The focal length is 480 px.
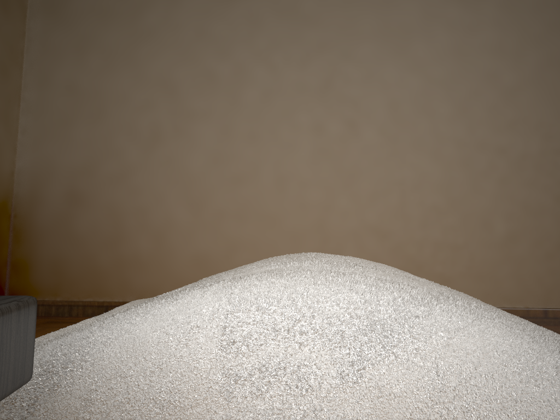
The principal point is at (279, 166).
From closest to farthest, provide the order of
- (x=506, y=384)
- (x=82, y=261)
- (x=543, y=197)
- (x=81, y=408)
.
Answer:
(x=506, y=384) → (x=81, y=408) → (x=543, y=197) → (x=82, y=261)

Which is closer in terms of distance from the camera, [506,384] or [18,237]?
[506,384]

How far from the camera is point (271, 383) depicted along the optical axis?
1.12 ft

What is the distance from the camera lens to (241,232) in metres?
3.11

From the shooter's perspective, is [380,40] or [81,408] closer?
[81,408]

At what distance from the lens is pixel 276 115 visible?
3187mm

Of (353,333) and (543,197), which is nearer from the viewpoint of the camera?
(353,333)

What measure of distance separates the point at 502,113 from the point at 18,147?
3222 millimetres

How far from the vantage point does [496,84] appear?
3092 millimetres

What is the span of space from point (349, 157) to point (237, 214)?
81 centimetres

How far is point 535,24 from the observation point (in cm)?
312

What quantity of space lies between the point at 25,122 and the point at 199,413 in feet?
11.4

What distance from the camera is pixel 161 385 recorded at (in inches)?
14.0

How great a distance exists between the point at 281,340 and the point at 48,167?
131 inches

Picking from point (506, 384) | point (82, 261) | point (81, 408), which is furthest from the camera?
point (82, 261)

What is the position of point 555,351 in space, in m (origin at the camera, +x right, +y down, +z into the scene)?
(0.21, 0.14, 0.37)

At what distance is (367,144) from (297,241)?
77cm

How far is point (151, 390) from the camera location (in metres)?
0.36

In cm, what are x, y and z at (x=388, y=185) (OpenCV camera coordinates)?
(69, 12, 307)

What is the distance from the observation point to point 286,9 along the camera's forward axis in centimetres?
328

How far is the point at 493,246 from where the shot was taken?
9.72 feet

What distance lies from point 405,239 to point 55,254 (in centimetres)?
228

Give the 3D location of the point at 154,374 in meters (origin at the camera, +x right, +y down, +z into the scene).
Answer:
(-0.09, 0.15, 0.36)
